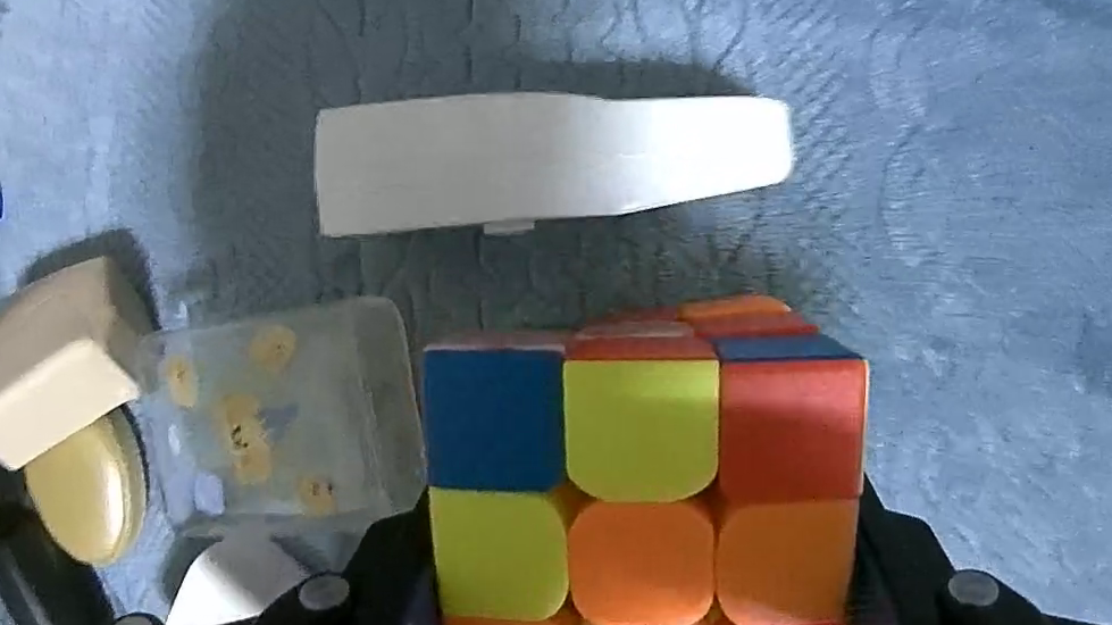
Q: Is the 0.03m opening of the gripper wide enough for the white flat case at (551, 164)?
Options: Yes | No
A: Yes
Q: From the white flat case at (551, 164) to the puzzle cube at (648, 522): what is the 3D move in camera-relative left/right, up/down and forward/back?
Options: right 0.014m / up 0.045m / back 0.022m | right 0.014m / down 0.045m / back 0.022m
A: right 0.014m / down 0.045m / back 0.022m
